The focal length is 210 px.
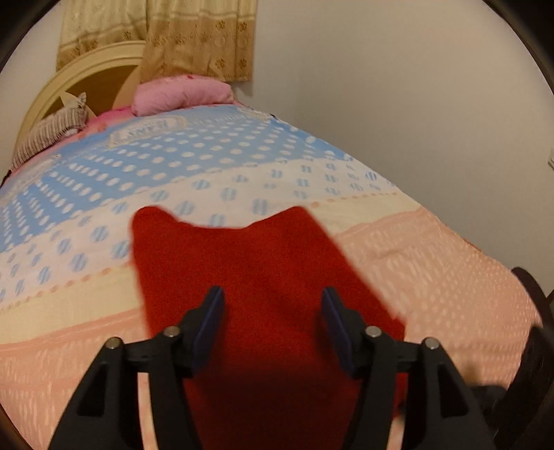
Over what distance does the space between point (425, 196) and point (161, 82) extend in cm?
178.2

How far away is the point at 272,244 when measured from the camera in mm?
210

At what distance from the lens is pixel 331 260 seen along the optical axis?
0.198 meters

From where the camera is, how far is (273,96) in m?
1.570

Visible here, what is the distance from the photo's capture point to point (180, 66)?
997 millimetres

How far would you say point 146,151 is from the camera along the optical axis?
0.461 m

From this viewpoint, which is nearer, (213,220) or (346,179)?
(213,220)

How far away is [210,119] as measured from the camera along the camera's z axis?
0.698m

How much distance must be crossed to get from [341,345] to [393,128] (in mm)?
1421

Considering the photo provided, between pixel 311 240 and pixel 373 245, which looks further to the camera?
pixel 373 245

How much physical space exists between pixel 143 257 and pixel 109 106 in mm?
1534

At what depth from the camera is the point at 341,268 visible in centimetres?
19.0

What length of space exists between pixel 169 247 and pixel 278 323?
0.417 feet

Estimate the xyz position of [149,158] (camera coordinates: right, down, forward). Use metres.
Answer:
(-0.296, -0.190, 0.433)

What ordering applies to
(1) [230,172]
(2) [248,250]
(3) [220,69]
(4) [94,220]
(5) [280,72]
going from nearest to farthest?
(2) [248,250] → (4) [94,220] → (1) [230,172] → (3) [220,69] → (5) [280,72]

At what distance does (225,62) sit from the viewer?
1.128 meters

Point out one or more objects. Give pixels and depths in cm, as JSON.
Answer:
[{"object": "red garment", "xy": [263, 277], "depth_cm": 17.7}]

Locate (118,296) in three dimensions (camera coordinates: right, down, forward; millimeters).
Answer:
(-174, 70, 191)
